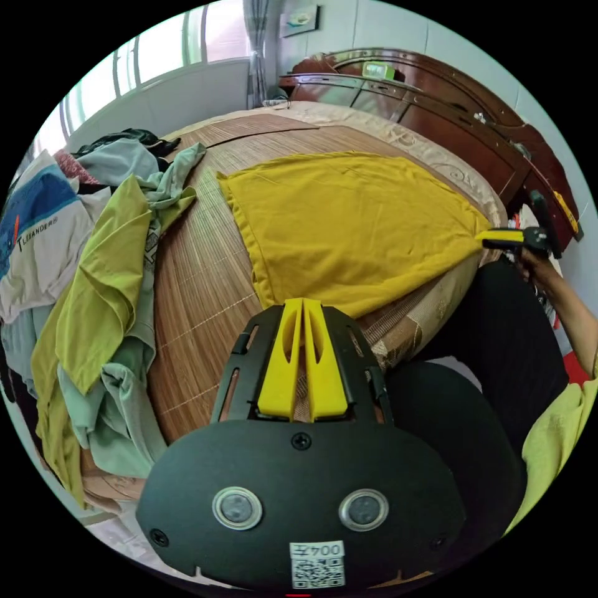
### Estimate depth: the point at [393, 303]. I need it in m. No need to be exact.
~0.21 metres

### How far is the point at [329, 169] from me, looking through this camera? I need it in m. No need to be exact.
~0.35 metres

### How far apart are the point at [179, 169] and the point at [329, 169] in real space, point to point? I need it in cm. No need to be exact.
~39 centimetres

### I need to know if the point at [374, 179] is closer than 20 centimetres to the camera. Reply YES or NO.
NO

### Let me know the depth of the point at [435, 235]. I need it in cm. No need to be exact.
~27 centimetres

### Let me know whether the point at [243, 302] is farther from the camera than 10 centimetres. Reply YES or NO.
YES

